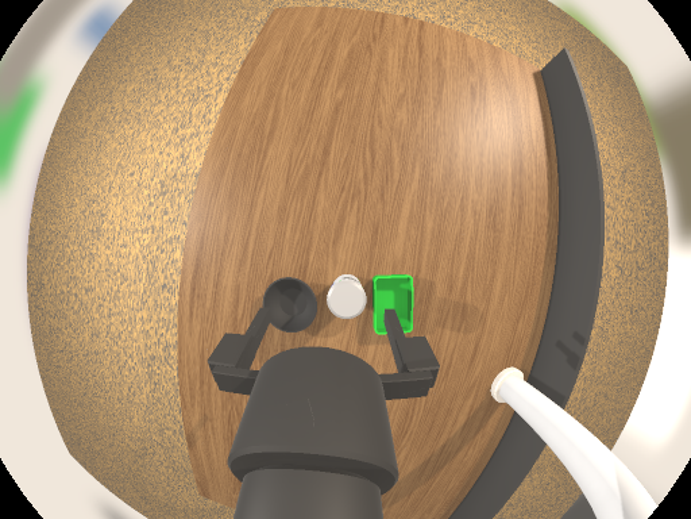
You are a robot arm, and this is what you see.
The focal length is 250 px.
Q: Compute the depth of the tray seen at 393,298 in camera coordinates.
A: 17.9 in
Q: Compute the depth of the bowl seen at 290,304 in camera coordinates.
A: 17.9 in
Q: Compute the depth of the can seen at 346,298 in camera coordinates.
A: 12.8 in
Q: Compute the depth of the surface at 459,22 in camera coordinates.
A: 50.6 in
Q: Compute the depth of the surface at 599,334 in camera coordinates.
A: 50.6 in
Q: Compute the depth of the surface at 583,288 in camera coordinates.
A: 14.2 in
